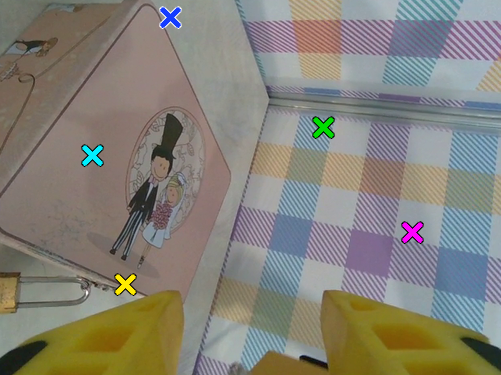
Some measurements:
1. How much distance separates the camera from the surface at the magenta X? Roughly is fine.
about 67cm
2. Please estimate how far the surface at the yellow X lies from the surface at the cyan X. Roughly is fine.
about 11cm
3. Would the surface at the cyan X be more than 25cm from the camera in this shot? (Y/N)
N
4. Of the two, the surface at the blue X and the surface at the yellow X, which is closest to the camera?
the surface at the yellow X
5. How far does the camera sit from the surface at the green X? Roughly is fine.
about 80cm
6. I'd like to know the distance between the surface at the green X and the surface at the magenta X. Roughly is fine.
about 32cm
